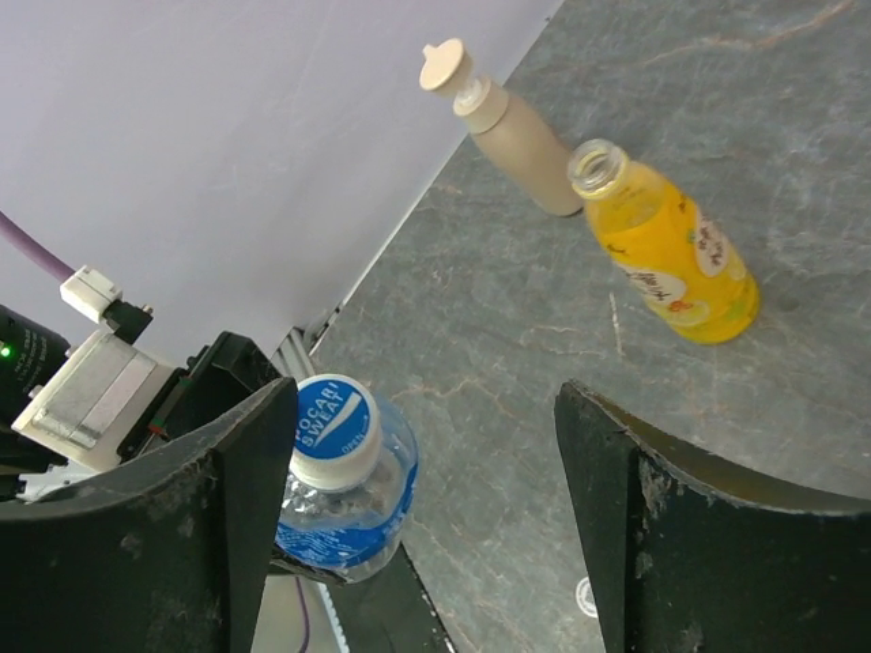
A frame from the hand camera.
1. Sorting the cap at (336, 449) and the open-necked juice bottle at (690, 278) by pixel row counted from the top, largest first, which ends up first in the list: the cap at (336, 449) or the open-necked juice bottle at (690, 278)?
the cap
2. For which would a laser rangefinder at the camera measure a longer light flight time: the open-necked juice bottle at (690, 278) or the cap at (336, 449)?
the open-necked juice bottle
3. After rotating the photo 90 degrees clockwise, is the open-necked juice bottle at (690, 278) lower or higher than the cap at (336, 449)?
lower
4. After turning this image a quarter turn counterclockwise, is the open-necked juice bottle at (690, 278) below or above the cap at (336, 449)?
above
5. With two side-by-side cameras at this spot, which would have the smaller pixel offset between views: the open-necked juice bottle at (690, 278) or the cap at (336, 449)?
the open-necked juice bottle
